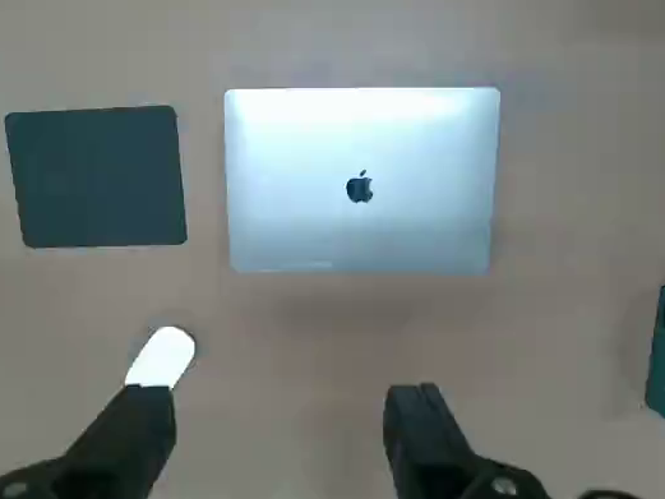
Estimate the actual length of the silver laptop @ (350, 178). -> around 30.5 cm
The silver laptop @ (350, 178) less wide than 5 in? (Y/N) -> N
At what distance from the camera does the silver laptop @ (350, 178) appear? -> around 56.7 cm
